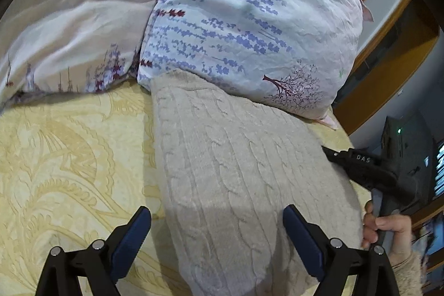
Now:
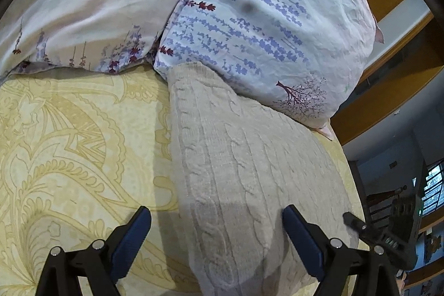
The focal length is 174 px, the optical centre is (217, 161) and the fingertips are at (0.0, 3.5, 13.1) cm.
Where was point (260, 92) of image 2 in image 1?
[248, 89]
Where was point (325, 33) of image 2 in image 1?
[305, 18]
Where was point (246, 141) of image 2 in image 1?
[228, 141]
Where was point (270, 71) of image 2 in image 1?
[253, 66]
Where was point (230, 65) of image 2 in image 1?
[209, 67]
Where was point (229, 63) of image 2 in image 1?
[209, 65]
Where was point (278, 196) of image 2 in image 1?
[268, 195]
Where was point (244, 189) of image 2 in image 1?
[227, 189]
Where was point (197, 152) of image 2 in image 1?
[177, 156]
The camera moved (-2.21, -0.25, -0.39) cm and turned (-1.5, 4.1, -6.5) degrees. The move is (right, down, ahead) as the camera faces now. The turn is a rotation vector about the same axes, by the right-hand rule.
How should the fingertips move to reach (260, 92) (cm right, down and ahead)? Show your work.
Match in image 1: (248, 89)
Lens distortion: too large to triangulate
Depth ≈ 21.3 cm
Right of the camera ≈ 5.7 cm
Down from the camera ≈ -9.2 cm
From the fingertips = (right, down, depth) − fingertips = (5.7, -9.2, 21.3) − (0.0, 3.5, 13.1) = (5.7, -12.7, 8.2) cm
Is that point where the fingertips would close? no
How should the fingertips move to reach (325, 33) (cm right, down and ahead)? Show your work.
Match in image 1: (305, 18)
Lens distortion: too large to triangulate
Depth ≈ 15.1 cm
Right of the camera ≈ 14.4 cm
Down from the camera ≈ -17.1 cm
From the fingertips = (right, down, depth) − fingertips = (14.4, -17.1, 15.1) − (0.0, 3.5, 13.1) = (14.4, -20.6, 2.0) cm
Is that point where the fingertips would close? no
